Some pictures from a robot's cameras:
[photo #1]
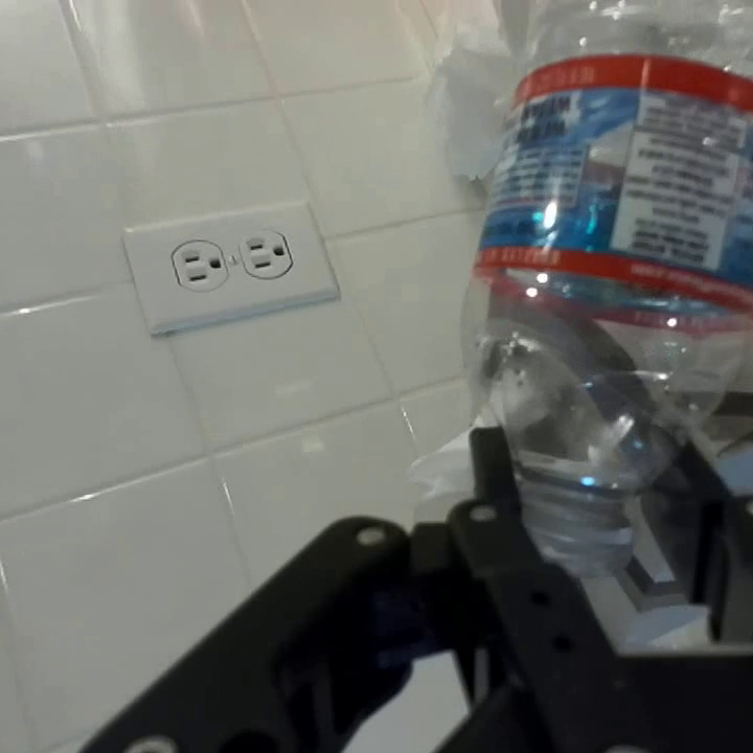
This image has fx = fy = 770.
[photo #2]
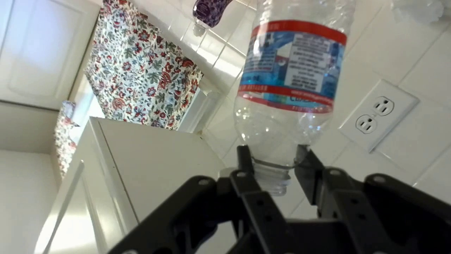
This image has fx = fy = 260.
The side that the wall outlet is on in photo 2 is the right.
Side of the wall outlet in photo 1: left.
